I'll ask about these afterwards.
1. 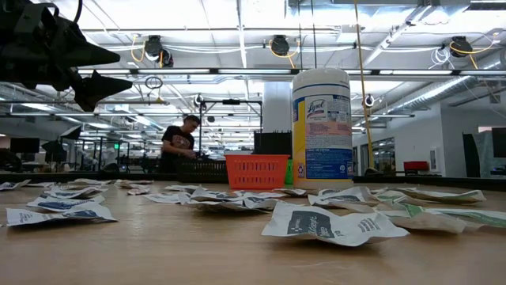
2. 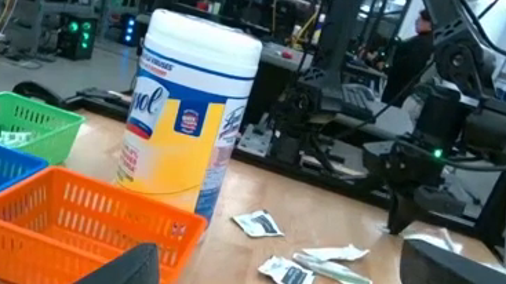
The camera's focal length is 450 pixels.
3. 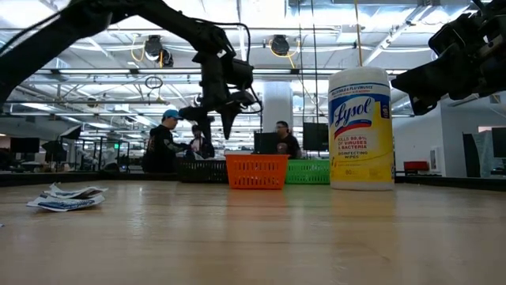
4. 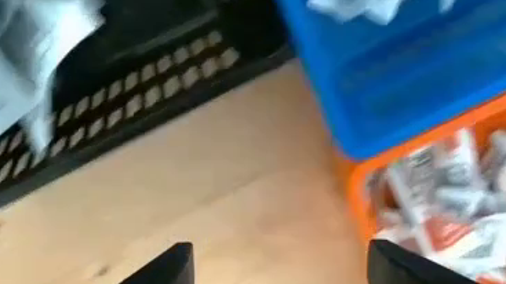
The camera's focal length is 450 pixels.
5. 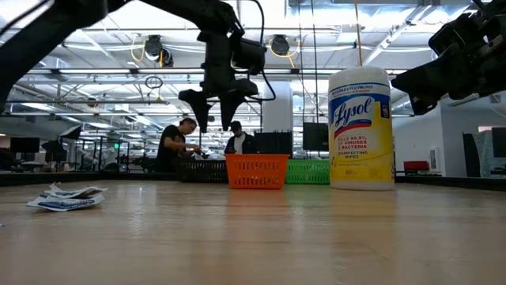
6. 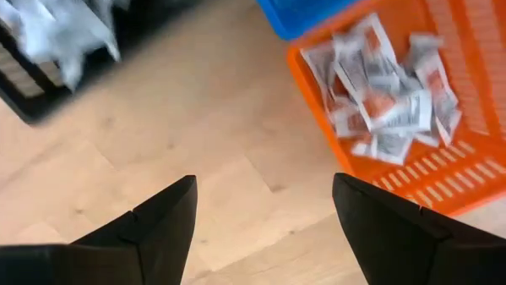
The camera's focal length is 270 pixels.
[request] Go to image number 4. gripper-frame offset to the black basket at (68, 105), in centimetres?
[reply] 7.3 cm to the left, 2.4 cm up and 6.8 cm forward in the hand's frame.
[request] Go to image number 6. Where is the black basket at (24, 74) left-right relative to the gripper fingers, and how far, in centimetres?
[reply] Best guess: 14.4 cm to the left.
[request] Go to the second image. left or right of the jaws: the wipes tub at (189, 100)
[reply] The wipes tub at (189, 100)? left.
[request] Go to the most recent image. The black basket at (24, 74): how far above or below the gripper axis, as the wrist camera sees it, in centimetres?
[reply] Nudge it 3.3 cm up.
